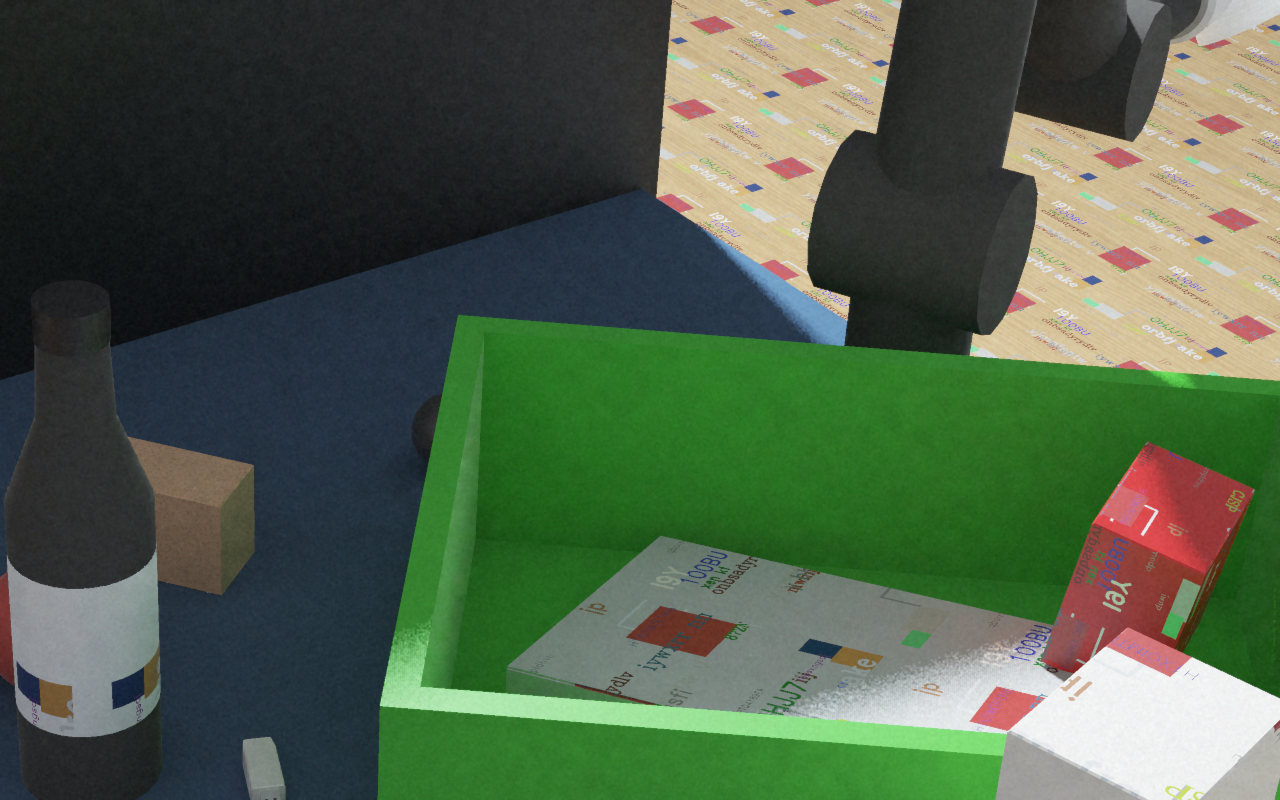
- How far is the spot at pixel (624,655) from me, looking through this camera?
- Approx. 1199 mm
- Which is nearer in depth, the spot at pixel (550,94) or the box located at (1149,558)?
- The box located at (1149,558)
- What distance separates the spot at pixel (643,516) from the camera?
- Approx. 1337 mm
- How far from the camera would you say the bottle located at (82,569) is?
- Approx. 1098 mm
